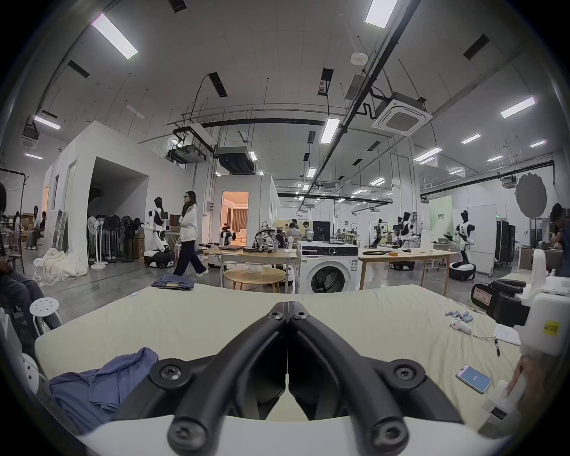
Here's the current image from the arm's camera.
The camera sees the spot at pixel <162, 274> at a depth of 2.67 m.
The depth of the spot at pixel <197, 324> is 0.60 m.
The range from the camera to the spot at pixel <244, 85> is 3.95 m.
